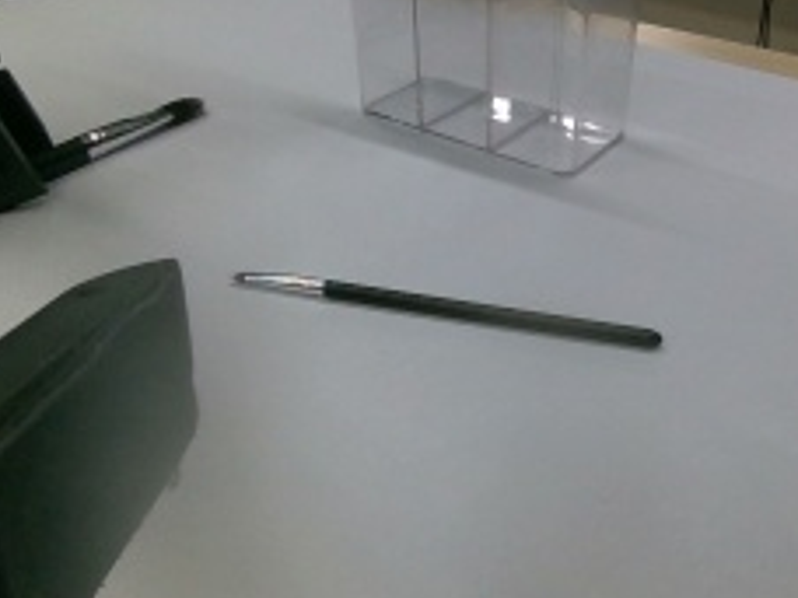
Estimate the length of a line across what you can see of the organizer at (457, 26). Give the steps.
Real size: about 13.0 cm
Opposite edges: (356, 14), (630, 48)
Apparent size = sqrt((630 - 356)^2 + (48 - 14)^2) = 276 px
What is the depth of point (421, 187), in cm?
33.0
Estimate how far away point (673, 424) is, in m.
0.217
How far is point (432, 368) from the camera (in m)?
0.236
